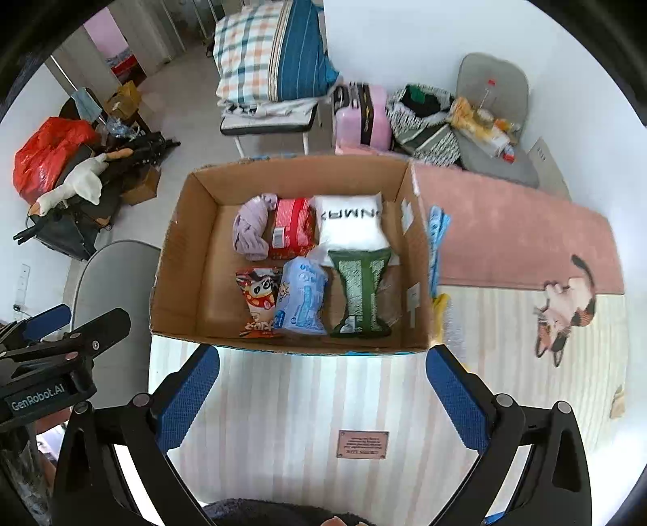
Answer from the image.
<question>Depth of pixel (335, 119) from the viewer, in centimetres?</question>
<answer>86</answer>
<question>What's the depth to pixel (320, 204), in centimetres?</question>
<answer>34</answer>
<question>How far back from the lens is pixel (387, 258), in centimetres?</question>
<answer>31</answer>
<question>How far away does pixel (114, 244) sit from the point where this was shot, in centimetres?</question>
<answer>33</answer>
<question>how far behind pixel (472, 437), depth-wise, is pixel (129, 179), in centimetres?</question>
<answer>119</answer>
